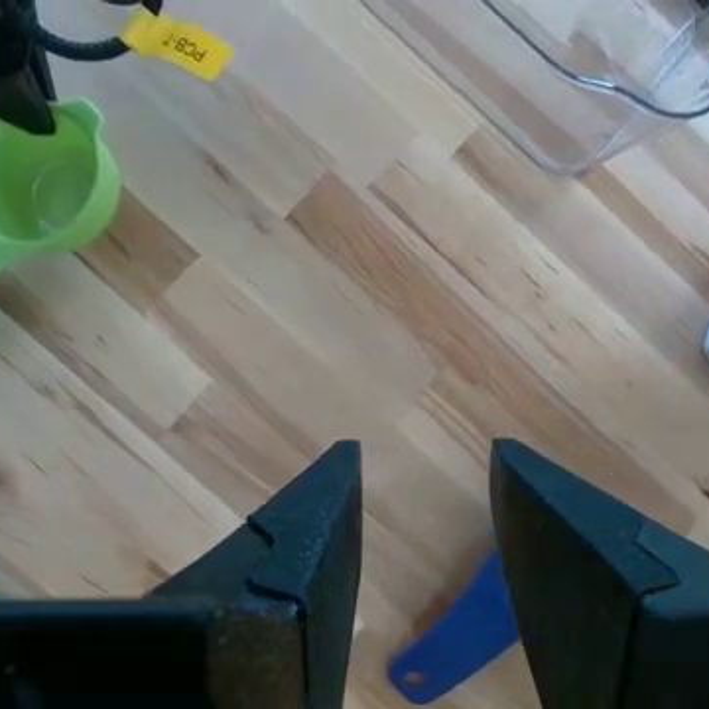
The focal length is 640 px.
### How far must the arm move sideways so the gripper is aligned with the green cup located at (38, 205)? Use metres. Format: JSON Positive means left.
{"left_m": 0.180}

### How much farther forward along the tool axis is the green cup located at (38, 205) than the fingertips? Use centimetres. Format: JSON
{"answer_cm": 23.0}

